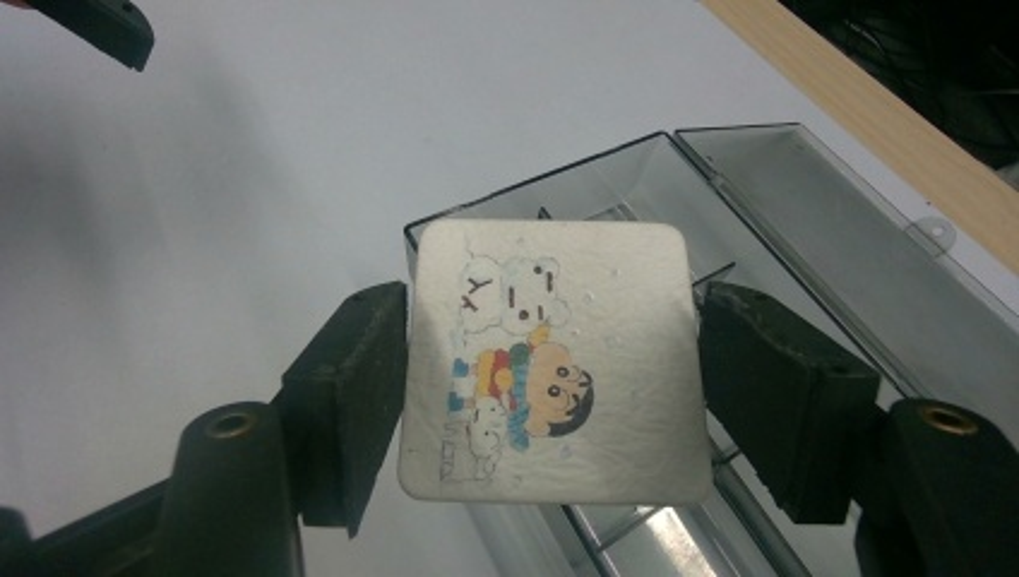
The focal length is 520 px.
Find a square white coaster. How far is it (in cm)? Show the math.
Position in the image: (553, 409)
Opposite edges: (408, 359), (697, 364)
Apparent span = √((697 − 408)² + (364 − 359)²) = 289 px
Real span ≈ 4.9 cm
Distance from the camera = focal length × real span ÷ apparent span = 520 × 4.9 ÷ 289 = 8.8 cm
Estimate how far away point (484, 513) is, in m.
0.18
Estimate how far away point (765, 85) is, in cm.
31.8
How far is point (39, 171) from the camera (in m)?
0.23
